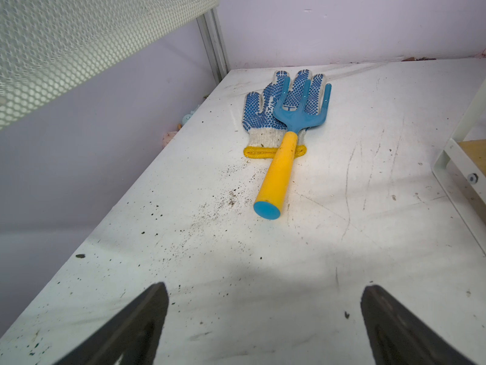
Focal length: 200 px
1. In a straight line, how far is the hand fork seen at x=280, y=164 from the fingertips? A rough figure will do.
About 128 millimeters
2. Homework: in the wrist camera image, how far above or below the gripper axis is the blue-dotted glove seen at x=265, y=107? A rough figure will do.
40 millimeters up
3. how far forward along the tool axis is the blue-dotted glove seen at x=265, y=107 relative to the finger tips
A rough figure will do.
About 256 millimeters
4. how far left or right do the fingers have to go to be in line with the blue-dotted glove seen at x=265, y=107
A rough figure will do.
4 millimeters to the left
